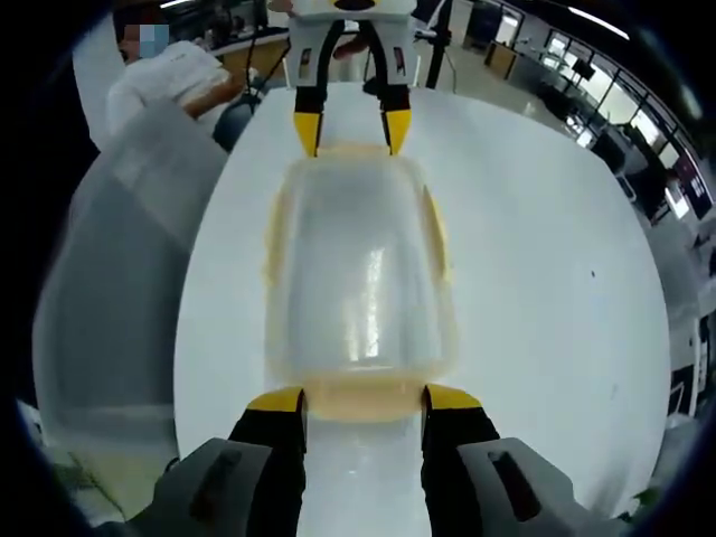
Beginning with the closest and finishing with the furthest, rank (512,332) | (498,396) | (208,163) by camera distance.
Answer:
(498,396) → (512,332) → (208,163)

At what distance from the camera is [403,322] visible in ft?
0.64

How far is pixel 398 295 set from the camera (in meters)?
0.20

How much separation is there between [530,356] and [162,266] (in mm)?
456

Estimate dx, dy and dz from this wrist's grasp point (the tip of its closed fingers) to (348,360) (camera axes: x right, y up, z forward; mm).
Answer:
(-21, -11, 50)

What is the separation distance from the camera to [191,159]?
9.94 inches

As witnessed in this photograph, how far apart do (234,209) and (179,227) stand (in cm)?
8.7

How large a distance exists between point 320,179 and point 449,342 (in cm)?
20.8

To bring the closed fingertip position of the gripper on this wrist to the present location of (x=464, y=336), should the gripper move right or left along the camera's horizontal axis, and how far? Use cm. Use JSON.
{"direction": "right", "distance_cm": 9.3}

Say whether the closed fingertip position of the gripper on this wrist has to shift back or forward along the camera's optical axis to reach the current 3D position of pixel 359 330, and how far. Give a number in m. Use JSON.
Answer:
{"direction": "forward", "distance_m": 0.060}

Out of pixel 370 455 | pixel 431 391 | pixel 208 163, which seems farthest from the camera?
pixel 208 163

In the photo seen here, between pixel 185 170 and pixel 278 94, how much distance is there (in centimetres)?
31.0

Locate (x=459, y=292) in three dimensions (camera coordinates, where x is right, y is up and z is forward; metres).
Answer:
(0.103, -0.018, 0.234)

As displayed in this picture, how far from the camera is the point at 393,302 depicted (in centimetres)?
19.9

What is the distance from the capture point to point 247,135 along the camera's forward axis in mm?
329

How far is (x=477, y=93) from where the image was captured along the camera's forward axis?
2.01 meters

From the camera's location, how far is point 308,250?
209 mm

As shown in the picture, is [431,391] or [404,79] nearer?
[431,391]

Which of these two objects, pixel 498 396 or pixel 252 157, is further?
pixel 252 157

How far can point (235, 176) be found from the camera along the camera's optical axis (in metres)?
0.29

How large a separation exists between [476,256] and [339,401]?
0.720 feet

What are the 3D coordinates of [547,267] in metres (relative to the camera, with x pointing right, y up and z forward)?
(0.256, 0.011, 0.253)

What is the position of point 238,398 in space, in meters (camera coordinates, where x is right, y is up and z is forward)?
(-0.119, -0.120, 0.187)

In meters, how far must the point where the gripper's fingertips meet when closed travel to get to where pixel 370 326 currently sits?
0.06

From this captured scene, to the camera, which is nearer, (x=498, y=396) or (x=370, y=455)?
(x=370, y=455)

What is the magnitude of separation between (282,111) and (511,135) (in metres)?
0.49

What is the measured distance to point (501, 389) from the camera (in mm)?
195
